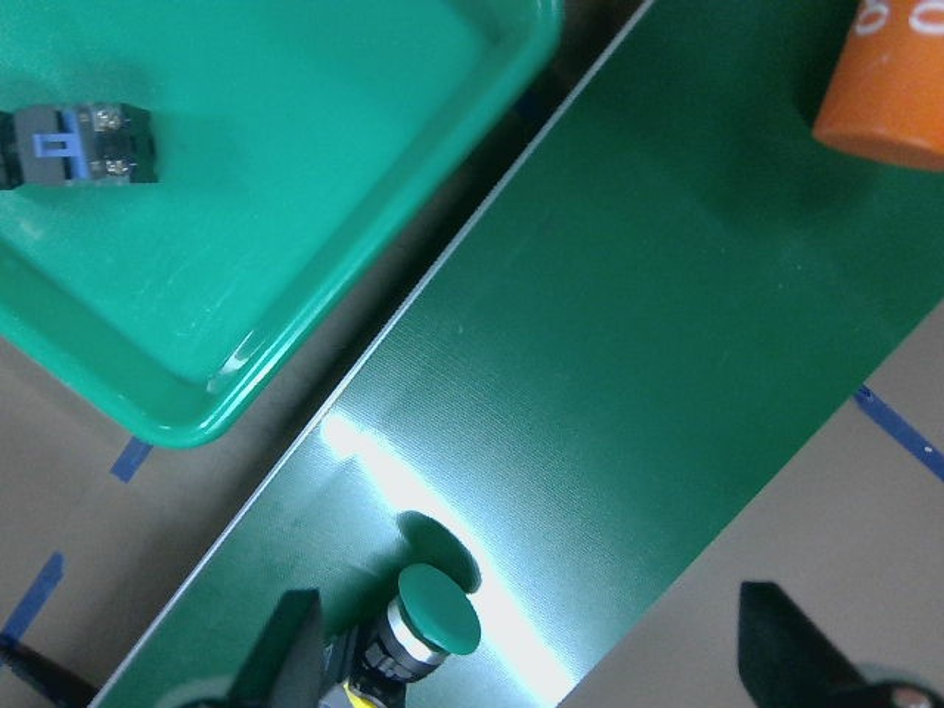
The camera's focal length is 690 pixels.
How far forward must the end effector still travel before its fingertips draw even with the orange cylinder?
=> 4.5 centimetres
Gripper needs to go left or right to reach the orange cylinder?
=> right
Relative to the claw's center line in the wrist camera, how far up or down is the orange cylinder?
=> up by 12.3 centimetres
